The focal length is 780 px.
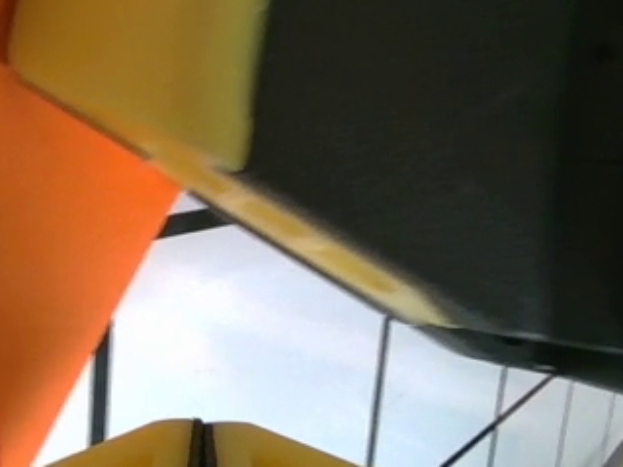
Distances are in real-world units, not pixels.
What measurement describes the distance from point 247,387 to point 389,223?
9.4 centimetres

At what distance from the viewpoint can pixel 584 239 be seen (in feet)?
0.282

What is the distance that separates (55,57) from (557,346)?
2.78 inches

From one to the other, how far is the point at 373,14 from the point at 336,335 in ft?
0.400

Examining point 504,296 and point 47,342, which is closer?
point 504,296

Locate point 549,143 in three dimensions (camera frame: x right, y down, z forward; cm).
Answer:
(2.3, -0.9, 7.8)

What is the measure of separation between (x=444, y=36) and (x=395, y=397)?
0.531ft

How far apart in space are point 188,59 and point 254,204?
0.017 meters

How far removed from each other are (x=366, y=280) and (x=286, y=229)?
1.1cm

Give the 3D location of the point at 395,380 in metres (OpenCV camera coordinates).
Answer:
(0.022, 0.040, 0.222)

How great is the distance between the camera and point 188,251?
0.137 metres

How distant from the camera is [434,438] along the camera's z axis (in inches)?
10.07

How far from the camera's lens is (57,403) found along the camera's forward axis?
11.7 centimetres

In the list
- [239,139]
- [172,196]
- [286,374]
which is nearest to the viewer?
[239,139]

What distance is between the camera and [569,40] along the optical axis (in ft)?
0.258

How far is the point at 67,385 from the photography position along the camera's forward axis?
4.65 inches

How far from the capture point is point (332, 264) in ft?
0.307

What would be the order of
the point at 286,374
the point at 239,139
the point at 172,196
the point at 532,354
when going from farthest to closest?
the point at 286,374
the point at 172,196
the point at 532,354
the point at 239,139

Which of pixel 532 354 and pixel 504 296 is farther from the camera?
pixel 532 354

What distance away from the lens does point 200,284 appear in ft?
0.464

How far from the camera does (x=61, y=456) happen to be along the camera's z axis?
0.398 feet

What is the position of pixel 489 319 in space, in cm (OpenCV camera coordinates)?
(1.7, 0.8, 7.8)

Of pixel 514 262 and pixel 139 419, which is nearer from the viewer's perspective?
pixel 514 262
